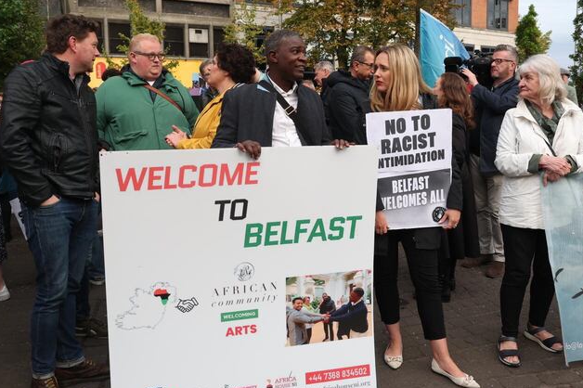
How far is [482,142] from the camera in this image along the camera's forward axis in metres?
5.21

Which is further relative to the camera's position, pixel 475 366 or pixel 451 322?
pixel 451 322

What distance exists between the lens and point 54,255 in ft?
10.2

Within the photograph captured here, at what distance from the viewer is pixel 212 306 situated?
2.91m

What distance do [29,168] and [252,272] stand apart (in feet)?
4.29

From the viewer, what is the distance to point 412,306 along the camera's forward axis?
4.82 meters

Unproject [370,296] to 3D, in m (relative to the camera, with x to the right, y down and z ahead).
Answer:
(0.46, 0.59, 3.18)

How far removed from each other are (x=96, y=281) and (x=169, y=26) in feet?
111

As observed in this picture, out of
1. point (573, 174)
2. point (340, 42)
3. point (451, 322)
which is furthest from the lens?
point (340, 42)

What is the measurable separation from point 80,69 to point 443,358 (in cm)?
285

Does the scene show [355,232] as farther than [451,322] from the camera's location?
No

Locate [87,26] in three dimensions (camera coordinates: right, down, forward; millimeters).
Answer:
(-1212, -998, 3290)

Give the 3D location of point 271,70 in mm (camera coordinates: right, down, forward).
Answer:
(-118, -738, 3275)

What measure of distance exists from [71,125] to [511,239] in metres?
2.93

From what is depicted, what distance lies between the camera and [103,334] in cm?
427

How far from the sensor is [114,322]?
9.05 feet

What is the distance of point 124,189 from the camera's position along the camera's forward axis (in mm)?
2683

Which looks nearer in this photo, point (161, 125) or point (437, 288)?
point (437, 288)

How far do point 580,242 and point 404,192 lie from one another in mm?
1276

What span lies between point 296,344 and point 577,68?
81.4 ft

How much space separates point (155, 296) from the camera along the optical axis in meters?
2.82

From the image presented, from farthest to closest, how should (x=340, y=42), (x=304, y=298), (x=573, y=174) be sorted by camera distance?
(x=340, y=42)
(x=573, y=174)
(x=304, y=298)

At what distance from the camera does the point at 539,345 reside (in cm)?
401
